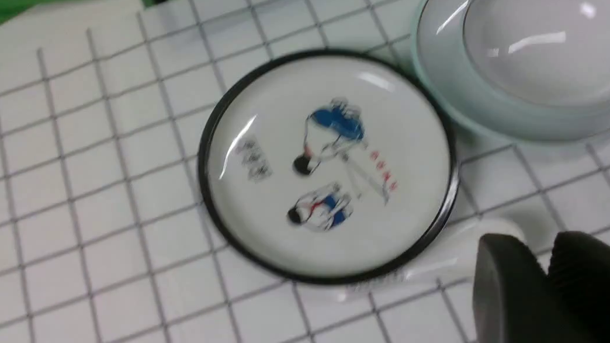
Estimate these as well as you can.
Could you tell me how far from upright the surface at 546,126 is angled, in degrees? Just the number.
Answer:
82
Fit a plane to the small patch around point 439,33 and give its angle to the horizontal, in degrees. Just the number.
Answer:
16
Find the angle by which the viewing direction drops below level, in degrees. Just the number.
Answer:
71
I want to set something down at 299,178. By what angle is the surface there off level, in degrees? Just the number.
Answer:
1
